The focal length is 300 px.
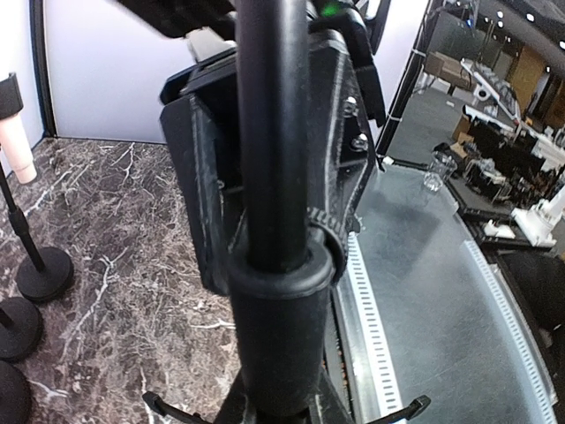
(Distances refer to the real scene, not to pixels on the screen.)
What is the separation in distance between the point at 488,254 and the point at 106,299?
865 millimetres

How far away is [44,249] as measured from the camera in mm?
418

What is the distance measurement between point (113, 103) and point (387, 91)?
76.2 centimetres

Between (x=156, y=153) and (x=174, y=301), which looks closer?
(x=174, y=301)

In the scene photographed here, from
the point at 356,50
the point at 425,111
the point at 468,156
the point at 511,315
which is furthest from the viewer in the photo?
the point at 425,111

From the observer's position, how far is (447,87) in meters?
0.697

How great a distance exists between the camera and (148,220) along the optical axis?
54.3 cm

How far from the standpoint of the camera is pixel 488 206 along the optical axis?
248.0 centimetres

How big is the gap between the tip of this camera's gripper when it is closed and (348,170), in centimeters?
8.7

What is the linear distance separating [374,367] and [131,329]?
0.365 metres

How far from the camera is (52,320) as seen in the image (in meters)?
0.350

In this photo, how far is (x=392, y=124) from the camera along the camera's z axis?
80.1 cm

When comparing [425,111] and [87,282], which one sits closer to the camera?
[87,282]

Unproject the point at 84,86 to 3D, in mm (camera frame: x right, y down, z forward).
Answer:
(-536, -357, 683)

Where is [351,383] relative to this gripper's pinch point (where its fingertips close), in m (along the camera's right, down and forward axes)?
(0.108, 0.191, 0.288)

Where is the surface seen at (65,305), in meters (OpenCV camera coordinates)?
(-0.322, 0.141, 0.375)

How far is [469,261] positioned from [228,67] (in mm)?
731

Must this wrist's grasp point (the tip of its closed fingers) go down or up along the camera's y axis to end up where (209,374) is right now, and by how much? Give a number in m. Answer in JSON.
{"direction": "down", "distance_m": 0.161}

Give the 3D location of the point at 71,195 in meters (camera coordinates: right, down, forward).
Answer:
(-0.432, -0.038, 0.545)

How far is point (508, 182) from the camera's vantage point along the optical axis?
2.630 m

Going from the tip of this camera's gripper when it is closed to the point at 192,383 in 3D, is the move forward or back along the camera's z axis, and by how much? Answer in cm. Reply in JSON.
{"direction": "forward", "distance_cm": 25.3}

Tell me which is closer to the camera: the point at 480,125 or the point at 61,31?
the point at 61,31

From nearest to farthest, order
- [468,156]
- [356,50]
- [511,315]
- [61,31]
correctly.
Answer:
[356,50] < [511,315] < [61,31] < [468,156]

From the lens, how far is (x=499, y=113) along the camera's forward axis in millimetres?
3971

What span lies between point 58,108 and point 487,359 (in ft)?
4.064

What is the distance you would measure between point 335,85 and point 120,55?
2.571 ft

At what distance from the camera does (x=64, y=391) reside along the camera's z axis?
0.284 m
